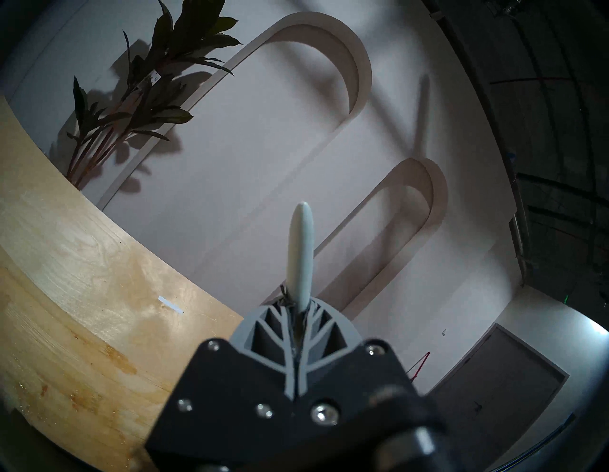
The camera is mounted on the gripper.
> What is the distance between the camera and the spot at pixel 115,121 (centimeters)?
106.8
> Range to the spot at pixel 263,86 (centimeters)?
152.4
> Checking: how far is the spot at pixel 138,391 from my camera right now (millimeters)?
177
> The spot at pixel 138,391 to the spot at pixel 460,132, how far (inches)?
100.2
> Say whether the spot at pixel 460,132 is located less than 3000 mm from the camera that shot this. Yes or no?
yes
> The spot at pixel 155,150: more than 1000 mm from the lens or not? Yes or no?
yes
